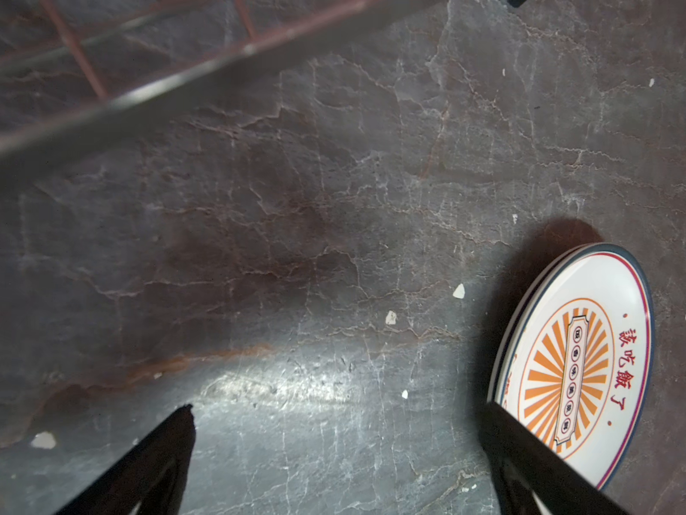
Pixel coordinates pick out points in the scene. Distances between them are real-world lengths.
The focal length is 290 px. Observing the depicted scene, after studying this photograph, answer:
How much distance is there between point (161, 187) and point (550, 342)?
0.234 meters

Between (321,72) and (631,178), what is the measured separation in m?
0.268

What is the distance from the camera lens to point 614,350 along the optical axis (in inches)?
9.11

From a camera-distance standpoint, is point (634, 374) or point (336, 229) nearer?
point (336, 229)

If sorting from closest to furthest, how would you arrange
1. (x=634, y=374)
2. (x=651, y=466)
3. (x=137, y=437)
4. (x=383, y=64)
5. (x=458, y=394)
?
(x=137, y=437) → (x=383, y=64) → (x=458, y=394) → (x=634, y=374) → (x=651, y=466)

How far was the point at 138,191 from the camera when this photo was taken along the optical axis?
0.102 m

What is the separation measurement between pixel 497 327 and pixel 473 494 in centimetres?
10.8

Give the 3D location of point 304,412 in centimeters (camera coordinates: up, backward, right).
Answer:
(-6.9, -13.8, -1.9)

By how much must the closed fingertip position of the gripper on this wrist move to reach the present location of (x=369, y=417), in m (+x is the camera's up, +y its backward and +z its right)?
(-0.029, -0.060, 0.017)

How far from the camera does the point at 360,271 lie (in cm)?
14.3

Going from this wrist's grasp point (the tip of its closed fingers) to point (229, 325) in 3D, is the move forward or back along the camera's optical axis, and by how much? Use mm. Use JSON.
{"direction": "forward", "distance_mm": 26}

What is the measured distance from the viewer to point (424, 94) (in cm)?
14.8

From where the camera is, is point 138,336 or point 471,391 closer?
point 138,336

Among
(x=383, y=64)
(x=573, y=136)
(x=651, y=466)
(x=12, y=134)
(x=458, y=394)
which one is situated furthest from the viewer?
(x=651, y=466)

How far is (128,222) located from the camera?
0.334ft

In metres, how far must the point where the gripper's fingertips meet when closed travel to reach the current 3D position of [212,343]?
0.059

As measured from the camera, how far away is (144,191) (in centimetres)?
10.3

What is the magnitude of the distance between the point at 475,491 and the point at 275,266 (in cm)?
20.0

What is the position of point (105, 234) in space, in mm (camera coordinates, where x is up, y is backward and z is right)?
(7, -99, -83)

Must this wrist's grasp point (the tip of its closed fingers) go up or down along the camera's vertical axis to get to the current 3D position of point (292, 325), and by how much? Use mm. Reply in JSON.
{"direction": "up", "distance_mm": 22}

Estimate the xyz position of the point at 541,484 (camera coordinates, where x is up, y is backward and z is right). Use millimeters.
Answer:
(-50, -69, 47)

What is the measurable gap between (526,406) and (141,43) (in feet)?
0.860

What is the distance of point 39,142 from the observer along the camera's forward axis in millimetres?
90

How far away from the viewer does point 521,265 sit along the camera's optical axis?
0.193 m

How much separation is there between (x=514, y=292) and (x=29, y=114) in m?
0.244

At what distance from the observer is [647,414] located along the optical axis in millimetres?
296

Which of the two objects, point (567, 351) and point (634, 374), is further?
point (634, 374)
